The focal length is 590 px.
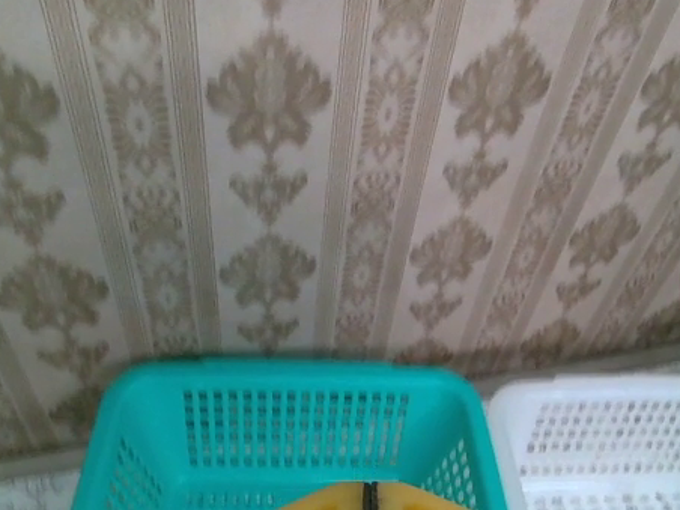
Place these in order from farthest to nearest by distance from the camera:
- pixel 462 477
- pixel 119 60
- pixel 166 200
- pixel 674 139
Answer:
1. pixel 674 139
2. pixel 462 477
3. pixel 166 200
4. pixel 119 60

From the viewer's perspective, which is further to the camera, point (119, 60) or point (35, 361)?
point (35, 361)

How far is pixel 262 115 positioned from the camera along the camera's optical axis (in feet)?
1.102

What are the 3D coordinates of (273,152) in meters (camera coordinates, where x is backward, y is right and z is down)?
(-0.354, -0.039, -0.060)

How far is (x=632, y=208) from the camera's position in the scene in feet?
1.547

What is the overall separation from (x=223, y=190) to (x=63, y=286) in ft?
0.407

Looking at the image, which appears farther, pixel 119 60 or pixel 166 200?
pixel 166 200

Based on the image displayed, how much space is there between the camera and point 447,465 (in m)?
0.421

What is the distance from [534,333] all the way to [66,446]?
17.17 inches

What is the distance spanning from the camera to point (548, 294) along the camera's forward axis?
20.56 inches

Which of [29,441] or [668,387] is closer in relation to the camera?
[668,387]

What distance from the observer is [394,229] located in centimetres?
42.1

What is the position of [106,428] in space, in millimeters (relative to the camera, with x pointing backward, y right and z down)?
(-372, -150, 111)

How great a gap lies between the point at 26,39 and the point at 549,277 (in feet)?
1.361

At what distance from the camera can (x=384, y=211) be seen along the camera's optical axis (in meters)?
0.407

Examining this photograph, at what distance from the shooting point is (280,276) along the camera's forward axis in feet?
1.388

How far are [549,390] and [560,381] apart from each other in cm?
1.2

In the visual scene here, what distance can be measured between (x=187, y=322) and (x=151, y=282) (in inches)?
1.92

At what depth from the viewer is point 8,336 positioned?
39.7 cm

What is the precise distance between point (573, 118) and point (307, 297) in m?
0.225

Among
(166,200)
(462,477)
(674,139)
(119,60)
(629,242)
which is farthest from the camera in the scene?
(629,242)

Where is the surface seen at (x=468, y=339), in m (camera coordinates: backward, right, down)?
(-0.537, 0.119, 0.078)

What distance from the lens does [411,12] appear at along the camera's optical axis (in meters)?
0.318
